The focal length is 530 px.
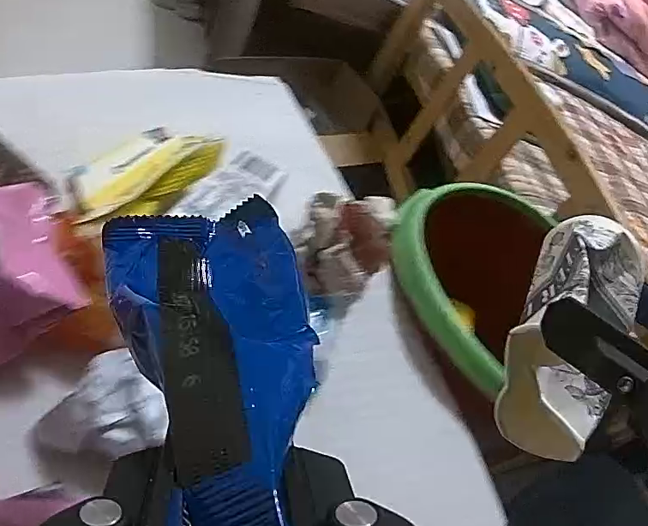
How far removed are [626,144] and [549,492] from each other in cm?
110.1

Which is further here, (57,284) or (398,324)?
(398,324)

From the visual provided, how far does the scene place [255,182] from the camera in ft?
1.128

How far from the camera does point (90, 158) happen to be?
0.364m

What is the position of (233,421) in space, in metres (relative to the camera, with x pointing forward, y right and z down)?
(0.094, -0.016, 0.029)

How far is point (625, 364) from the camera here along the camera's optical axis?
135mm

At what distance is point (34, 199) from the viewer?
257mm

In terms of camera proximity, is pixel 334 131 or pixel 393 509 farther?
pixel 334 131

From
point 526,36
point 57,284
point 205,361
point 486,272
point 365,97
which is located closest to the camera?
point 205,361

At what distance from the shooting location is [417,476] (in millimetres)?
328

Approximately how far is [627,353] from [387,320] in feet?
0.849

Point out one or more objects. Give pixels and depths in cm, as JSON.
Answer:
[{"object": "cup", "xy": [545, 405], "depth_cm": 18.9}, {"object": "blue snack wrapper", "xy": [229, 343], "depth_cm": 10.8}]

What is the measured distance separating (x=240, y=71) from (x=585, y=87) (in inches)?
35.01

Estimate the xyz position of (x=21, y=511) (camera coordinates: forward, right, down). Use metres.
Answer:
(0.189, -0.132, 0.113)

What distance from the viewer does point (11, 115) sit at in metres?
0.356

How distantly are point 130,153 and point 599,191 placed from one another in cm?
50.1

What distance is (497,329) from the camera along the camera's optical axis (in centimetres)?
59.7

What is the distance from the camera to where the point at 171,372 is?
102 millimetres
